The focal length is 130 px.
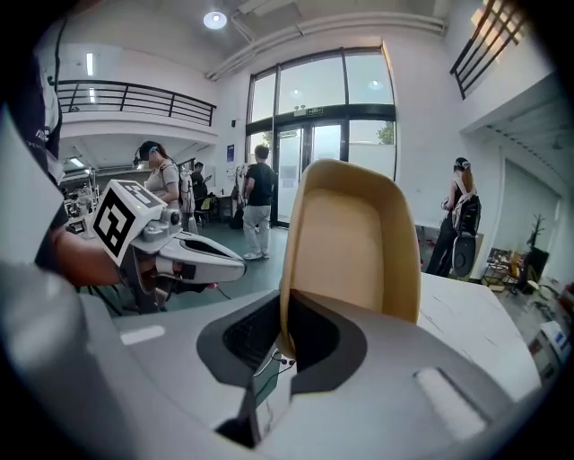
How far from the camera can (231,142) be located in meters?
3.133

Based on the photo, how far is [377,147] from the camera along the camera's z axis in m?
2.014

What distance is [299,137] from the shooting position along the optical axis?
2604 mm

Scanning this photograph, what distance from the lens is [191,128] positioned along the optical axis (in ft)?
9.128

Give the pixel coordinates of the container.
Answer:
(354,238)

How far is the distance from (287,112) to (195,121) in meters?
2.746

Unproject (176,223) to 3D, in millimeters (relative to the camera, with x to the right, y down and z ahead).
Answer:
(-155, -4, 159)

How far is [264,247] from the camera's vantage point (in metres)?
1.984

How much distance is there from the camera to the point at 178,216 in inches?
6.33

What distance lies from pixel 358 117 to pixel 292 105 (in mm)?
1460

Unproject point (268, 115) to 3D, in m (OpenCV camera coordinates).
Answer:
(-0.460, -2.731, 2.789)

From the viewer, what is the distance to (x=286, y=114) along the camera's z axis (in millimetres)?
2533

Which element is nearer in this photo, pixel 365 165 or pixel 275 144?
pixel 365 165

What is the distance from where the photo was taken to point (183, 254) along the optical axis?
0.427 feet

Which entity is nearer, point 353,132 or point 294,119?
point 353,132

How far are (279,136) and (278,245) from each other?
246.6cm

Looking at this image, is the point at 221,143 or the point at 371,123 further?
the point at 221,143

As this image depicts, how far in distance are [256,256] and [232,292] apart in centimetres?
74.1
